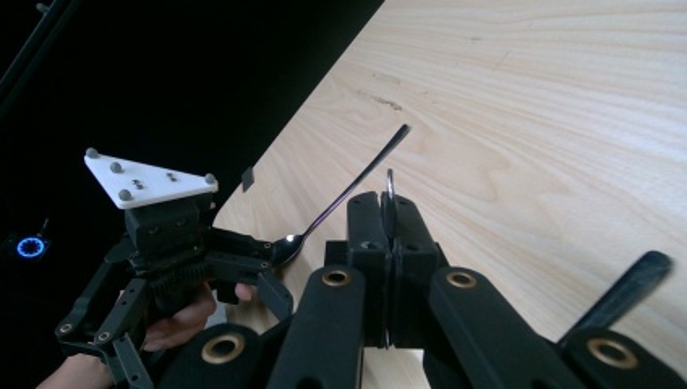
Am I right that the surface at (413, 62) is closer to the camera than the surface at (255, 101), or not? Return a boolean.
True
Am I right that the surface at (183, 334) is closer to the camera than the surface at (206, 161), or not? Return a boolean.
True
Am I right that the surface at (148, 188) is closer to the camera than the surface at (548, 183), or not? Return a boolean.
False
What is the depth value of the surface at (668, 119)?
16.2 cm.
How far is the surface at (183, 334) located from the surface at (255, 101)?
86.2 cm.
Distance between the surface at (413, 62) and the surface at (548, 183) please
20.4 cm.
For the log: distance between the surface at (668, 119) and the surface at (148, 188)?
29.5 cm.
